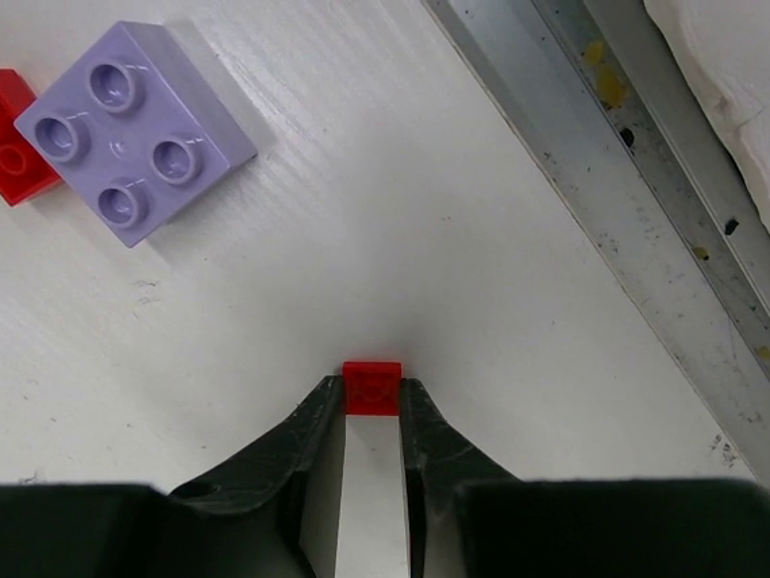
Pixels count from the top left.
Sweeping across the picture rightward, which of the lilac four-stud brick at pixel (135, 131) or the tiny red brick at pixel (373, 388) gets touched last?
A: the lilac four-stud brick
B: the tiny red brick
B
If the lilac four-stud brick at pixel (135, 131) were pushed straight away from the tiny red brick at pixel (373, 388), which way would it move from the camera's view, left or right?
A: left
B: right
A
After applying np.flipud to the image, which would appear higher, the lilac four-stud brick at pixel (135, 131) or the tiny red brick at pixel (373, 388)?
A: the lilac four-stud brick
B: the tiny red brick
B
